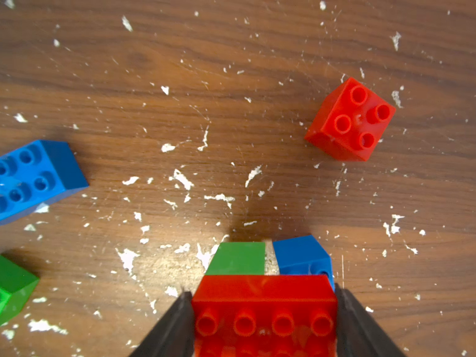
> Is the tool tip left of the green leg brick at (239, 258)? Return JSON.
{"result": false}
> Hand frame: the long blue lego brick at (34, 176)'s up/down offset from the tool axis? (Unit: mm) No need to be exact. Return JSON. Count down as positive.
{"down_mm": -37}
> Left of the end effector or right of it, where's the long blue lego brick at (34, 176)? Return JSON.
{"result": "left"}
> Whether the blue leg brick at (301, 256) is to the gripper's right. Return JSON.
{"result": true}
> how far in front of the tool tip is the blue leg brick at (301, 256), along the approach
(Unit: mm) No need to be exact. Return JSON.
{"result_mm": 35}
